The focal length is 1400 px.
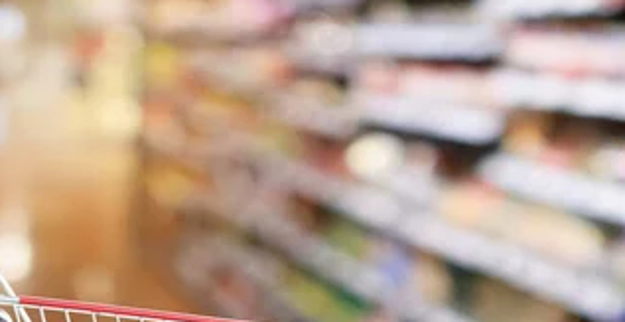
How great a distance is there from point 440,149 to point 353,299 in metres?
1.02

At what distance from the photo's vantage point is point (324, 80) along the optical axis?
20.4ft

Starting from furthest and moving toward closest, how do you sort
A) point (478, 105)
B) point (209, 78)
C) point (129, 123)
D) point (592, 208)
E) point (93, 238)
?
point (129, 123), point (93, 238), point (209, 78), point (478, 105), point (592, 208)

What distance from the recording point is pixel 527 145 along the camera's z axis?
162 inches

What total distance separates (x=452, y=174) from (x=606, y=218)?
123cm

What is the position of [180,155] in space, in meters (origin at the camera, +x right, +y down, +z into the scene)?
(-0.88, -0.04, 9.30)

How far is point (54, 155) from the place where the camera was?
1674cm

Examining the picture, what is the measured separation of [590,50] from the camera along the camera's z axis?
3.73 meters

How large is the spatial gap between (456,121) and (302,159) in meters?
1.85

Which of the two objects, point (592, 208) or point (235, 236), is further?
point (235, 236)

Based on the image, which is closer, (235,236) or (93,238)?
(235,236)

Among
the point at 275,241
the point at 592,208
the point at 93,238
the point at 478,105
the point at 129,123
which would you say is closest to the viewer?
the point at 592,208

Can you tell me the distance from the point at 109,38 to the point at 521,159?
1965 cm

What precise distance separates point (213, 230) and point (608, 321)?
4870 mm

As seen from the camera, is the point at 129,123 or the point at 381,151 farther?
the point at 129,123

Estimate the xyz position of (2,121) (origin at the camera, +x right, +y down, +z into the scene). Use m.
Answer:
(-4.70, -0.60, 21.01)

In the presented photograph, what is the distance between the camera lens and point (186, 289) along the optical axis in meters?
7.88

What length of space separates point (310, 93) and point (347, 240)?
805 millimetres

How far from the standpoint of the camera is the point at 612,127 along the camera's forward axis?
12.4ft

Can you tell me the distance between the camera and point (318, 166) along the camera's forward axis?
6.04m

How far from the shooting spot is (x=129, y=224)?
33.8ft

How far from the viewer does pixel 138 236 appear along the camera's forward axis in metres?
9.59

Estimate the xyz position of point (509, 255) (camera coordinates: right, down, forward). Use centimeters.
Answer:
(56, 27, 405)
